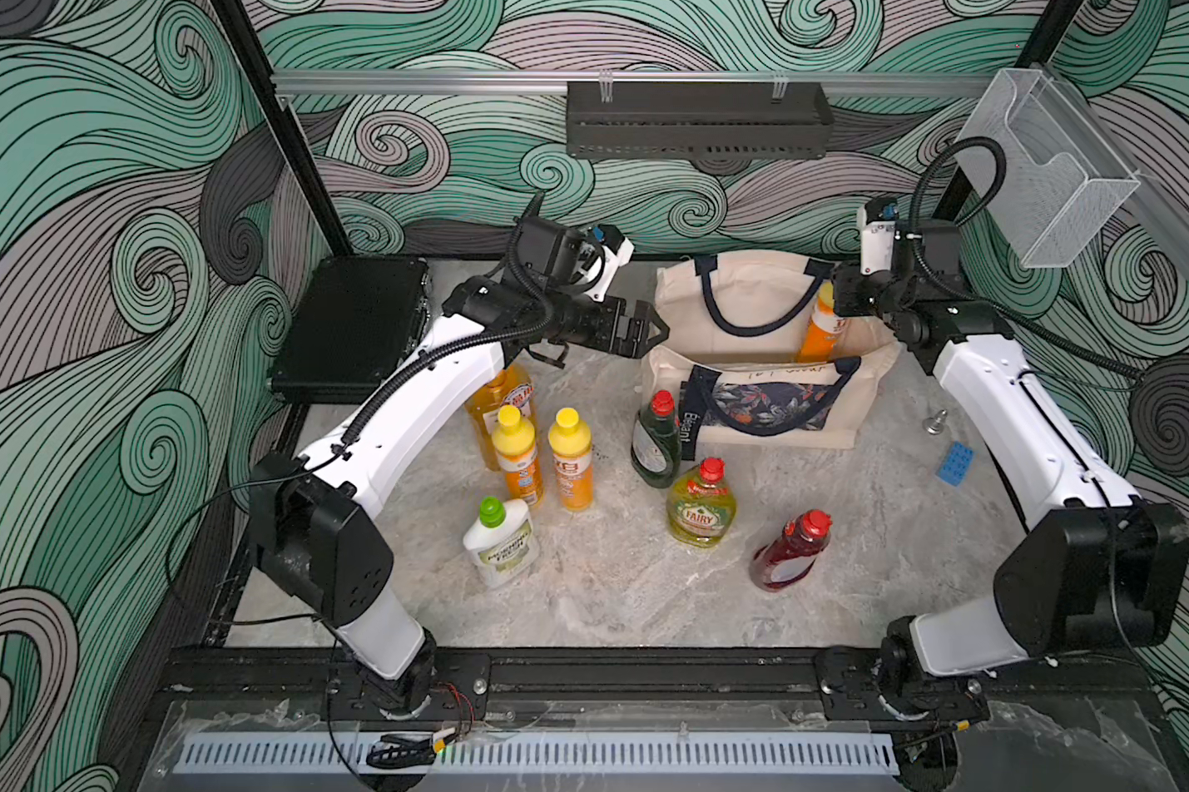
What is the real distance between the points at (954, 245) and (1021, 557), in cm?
30.0
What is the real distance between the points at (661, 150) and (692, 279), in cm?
27.8
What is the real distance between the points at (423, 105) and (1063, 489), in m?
0.993
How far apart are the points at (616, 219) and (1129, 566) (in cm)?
92.1
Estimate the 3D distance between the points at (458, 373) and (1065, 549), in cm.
46.6
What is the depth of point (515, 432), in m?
0.745
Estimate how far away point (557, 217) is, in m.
1.209
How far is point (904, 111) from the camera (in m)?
1.032
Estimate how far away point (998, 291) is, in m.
1.050
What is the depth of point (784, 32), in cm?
92.7
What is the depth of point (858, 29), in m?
0.925
